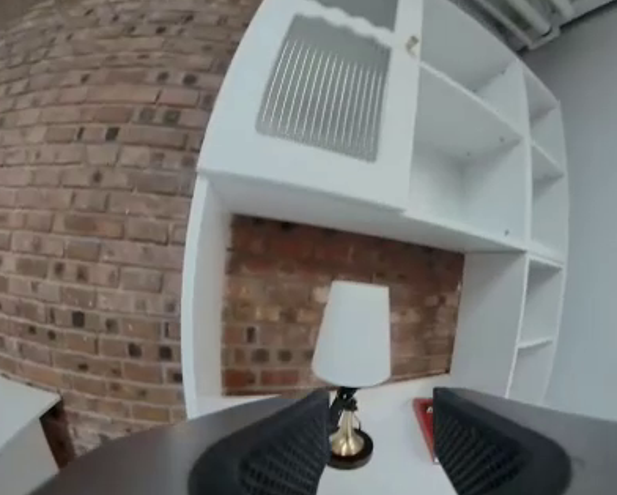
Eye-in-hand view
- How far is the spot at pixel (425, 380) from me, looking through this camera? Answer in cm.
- 61.8 centimeters
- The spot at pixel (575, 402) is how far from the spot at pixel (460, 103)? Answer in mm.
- 1275 millimeters
